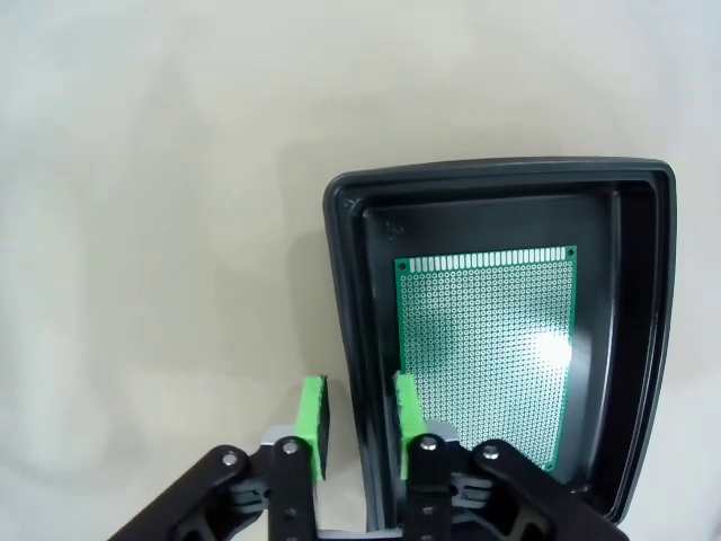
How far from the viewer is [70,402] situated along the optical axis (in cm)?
17.2

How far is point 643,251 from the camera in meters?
0.142

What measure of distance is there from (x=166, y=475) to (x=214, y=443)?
0.042 metres

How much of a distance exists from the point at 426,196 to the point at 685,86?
0.507ft

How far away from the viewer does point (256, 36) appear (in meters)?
0.138

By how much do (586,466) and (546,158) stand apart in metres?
0.167

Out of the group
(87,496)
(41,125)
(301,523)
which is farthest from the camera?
(87,496)

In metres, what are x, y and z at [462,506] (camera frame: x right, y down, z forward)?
(0.027, 0.062, 0.094)

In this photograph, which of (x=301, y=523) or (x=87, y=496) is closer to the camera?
(x=301, y=523)

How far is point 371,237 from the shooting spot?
0.154m

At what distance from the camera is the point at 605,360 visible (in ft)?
0.551

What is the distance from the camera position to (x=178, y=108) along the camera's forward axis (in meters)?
0.144

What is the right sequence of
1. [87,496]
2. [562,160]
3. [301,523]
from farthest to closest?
[87,496], [562,160], [301,523]

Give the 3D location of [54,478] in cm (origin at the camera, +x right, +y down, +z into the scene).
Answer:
(-20.1, 13.3, 18.6)

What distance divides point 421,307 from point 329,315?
37 millimetres

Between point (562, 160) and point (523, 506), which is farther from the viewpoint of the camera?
point (562, 160)

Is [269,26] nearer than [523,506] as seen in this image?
No

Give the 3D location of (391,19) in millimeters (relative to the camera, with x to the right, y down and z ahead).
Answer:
(12, -101, 137)

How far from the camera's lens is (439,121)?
0.481 feet

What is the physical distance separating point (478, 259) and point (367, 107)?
7.3cm

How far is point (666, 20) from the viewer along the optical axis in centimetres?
13.2

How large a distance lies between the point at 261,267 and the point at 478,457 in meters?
0.106

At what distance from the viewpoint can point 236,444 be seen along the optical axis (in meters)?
0.176
